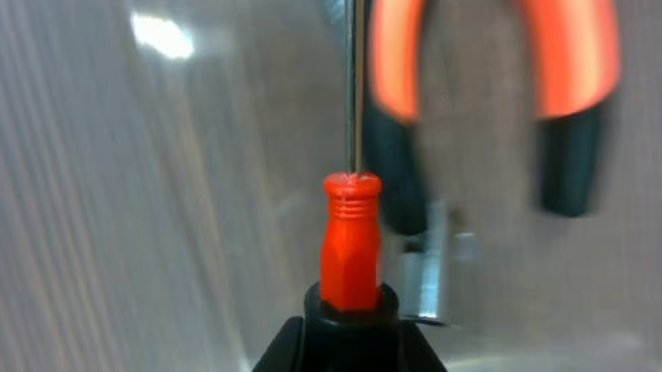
**What is the true 3D distance from the spot at <115, 192> to the spot at <48, 357> in cm?**
7.0

**How far is the spot at <439, 336> from the spot at <582, 277> in cm?**
4.6

**Which has the larger distance to the camera, the spot at <48, 357> or the spot at <439, 336>?**
spot at <48, 357>

